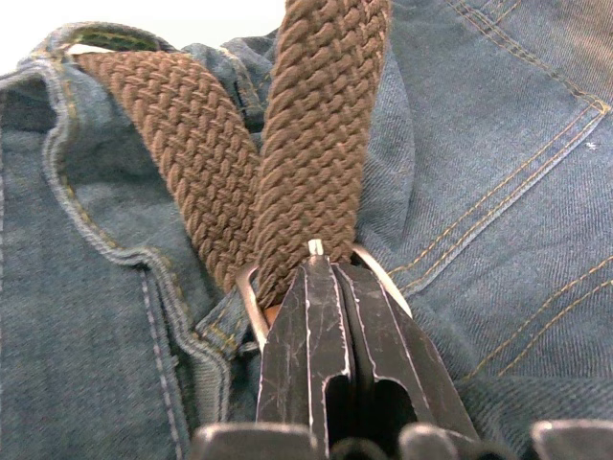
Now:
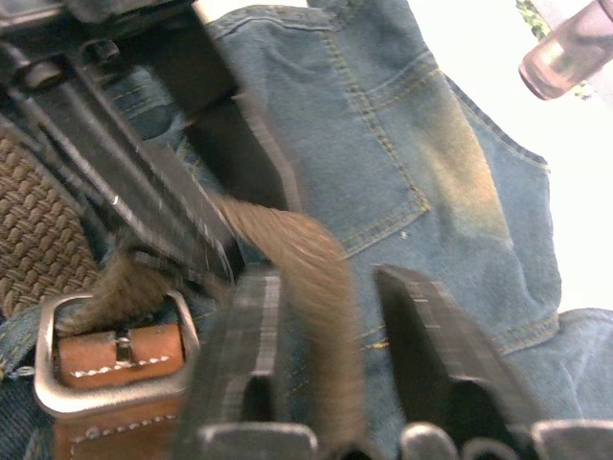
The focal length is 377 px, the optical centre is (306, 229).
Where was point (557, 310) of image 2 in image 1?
out of view
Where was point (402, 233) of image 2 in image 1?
[588, 144]
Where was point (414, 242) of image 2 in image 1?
[610, 150]
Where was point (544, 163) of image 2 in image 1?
out of view
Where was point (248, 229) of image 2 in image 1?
moved
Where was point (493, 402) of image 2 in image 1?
on the gripper
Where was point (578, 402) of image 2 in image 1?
out of view
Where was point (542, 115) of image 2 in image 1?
out of view
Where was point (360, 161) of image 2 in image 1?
[502, 82]
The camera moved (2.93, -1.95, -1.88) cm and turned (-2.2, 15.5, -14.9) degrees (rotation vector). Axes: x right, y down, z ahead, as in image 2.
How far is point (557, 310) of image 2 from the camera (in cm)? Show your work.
Same point in image 1: out of view, so can't triangulate
Depth by eye ≈ 24.4 cm
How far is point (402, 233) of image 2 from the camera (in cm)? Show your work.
Same point in image 1: (588, 144)
Lens distortion: small
Without the rotation = (588, 144) rotated by (2.2, -15.5, 14.9) degrees = (466, 195)
Shift in x = 466 - 402 = 64 px
Pixels from centre = 466 - 306 = 160 px
Depth = (focal length × move right - pixels from centre × move ahead) / shift = (377 × 2.93 - 160 × (-1.88)) / 64 = (1104.61 - (-300.8)) / 64 = 1405.41 / 64 = 22.0 cm
